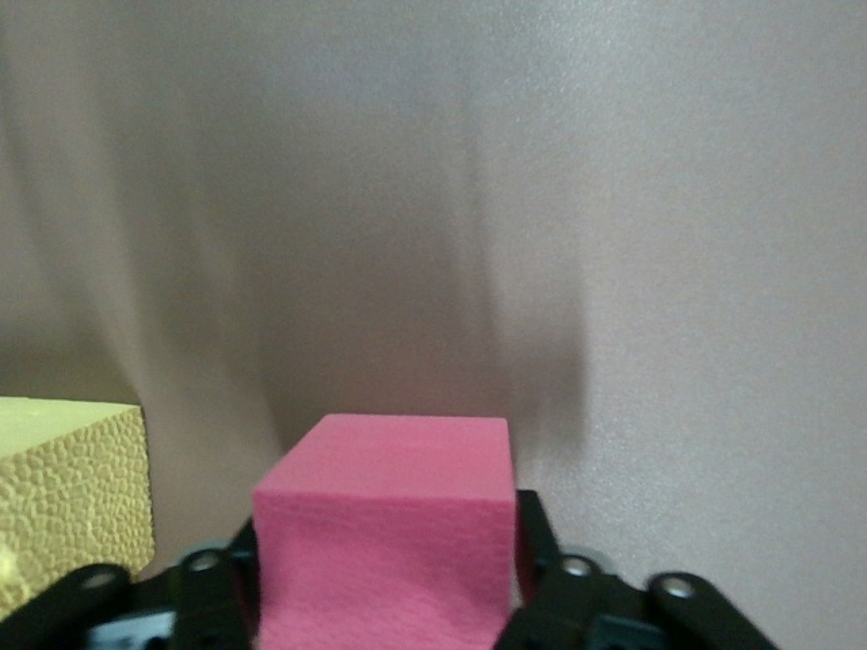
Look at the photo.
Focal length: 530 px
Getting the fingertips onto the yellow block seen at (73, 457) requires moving 97 millimeters left, 26 millimeters up and 9 millimeters back.
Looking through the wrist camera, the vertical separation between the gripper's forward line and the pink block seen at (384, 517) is 27 millimeters up.
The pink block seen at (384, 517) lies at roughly 112 millimeters from the camera.
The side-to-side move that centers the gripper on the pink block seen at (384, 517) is 1 millimeter left.
